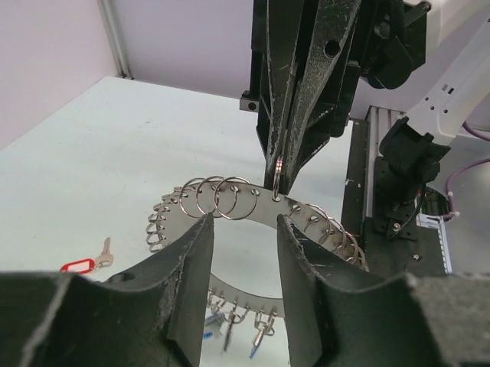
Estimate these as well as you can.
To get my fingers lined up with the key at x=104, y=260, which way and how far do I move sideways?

Looks like 216mm left.

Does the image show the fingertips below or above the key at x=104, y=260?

The fingertips appear above the key at x=104, y=260 in the image.

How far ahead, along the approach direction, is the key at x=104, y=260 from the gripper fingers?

120mm.

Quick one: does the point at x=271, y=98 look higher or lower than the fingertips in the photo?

The point at x=271, y=98 is higher in the photo.

